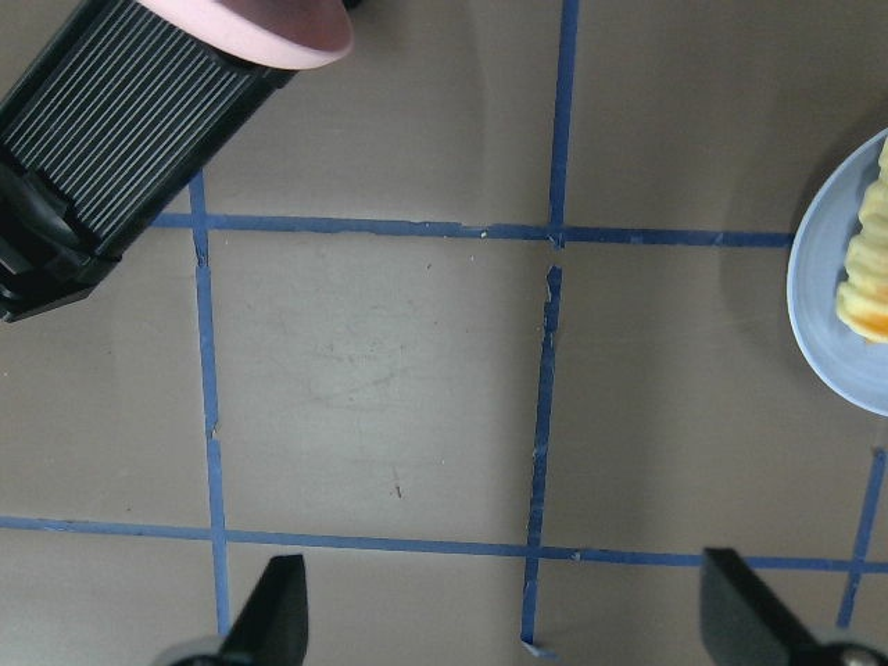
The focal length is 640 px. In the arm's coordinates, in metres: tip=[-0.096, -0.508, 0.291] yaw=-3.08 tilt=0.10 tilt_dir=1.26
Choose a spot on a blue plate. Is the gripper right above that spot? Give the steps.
Blue plate: pixel (852, 366)
Going straight down, the gripper lands at: (482, 333)
Offset right in the picture ≈ 0.247 m
Offset up in the picture ≈ -0.024 m
Picture right, in the arm's axes = (cos(yaw), sin(yaw)) = (cos(-3.08), sin(-3.08)) = (-0.998, -0.062)
Picture up, in the arm's axes = (-sin(yaw), cos(yaw)) = (0.062, -0.998)
Move = offset right × picture right + offset up × picture up = 0.247 × (-0.998, -0.062) + (-0.024) × (0.062, -0.998) = (-0.248, 0.009) m
Target = tip + move = (-0.096, -0.508) + (-0.248, 0.009) = (-0.344, -0.499) m
Length of the move = √((-0.248)² + 0.009²) = 0.248 m
Lined up (within 0.02 m)? 0.248 ≥ 0.02, so no
